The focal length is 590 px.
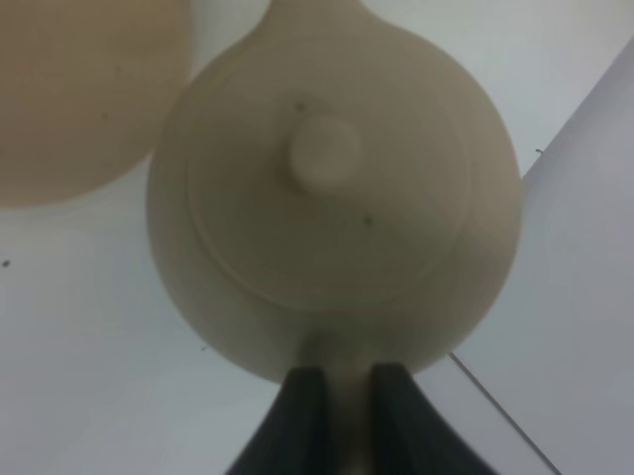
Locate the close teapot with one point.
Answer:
[334,198]

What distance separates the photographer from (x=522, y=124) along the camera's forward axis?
40.3cm

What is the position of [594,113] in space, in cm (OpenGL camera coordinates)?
(20.4, 9.3, -44.0)

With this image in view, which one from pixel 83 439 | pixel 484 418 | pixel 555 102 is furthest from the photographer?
pixel 484 418

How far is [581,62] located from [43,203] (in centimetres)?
34.3

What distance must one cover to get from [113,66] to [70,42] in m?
0.02

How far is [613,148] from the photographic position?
43.1cm

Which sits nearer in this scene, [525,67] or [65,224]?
[65,224]

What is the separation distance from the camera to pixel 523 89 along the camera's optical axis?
1.237 feet

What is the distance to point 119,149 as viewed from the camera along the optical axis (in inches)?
9.14

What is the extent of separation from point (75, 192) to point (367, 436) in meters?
0.17

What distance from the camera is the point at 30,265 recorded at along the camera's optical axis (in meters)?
0.25

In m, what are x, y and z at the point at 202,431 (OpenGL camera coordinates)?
(-0.081, -0.137, -0.431)

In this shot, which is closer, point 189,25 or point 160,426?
point 189,25

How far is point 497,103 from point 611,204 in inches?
5.07

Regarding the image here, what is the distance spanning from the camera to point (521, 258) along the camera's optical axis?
46.7 centimetres

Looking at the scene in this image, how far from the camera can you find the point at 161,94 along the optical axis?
225 millimetres

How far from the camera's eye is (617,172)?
0.43m
